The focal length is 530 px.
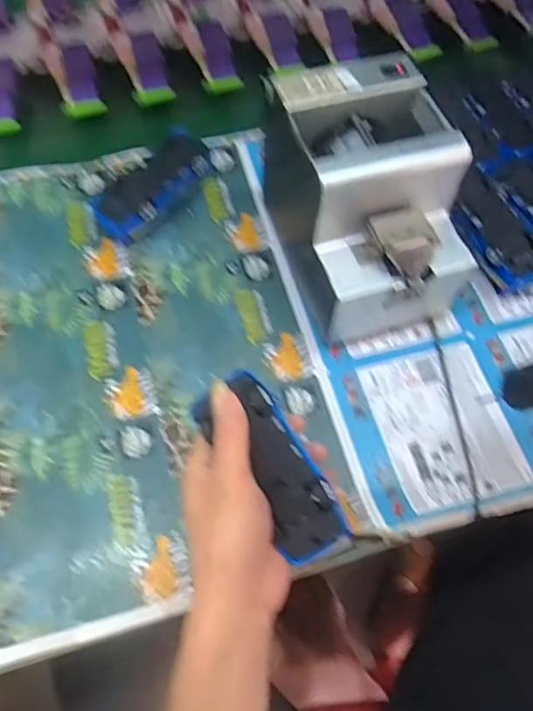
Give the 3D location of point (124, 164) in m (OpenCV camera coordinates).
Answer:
(-0.153, -0.206, 0.573)

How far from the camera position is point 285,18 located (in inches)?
26.20

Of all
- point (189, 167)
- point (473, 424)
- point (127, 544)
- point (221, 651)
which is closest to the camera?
point (221, 651)

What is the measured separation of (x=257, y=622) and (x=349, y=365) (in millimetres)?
234

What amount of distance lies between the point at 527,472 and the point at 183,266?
1.166 feet

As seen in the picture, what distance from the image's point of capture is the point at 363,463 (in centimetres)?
43.5

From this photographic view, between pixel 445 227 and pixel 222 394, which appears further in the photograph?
pixel 445 227

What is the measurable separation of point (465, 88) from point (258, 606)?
57.9cm

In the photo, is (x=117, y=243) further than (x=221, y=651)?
Yes

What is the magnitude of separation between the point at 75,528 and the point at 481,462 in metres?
0.324

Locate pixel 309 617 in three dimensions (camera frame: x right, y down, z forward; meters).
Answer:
(0.064, 0.388, 0.786)

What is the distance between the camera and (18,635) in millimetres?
369

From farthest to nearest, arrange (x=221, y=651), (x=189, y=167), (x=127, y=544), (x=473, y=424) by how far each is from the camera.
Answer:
(x=189, y=167), (x=473, y=424), (x=127, y=544), (x=221, y=651)

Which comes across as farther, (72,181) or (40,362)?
(72,181)

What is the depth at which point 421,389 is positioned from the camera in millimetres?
463

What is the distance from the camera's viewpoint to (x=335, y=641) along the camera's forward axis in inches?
30.50

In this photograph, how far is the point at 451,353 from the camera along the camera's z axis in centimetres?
48.1

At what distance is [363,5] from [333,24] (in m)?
0.078

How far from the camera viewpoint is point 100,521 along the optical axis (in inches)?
15.93

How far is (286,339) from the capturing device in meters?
0.485

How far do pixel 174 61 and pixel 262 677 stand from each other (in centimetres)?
65.1

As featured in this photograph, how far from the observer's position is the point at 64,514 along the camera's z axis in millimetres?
408

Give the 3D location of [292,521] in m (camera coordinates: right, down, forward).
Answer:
(0.017, 0.110, 0.350)
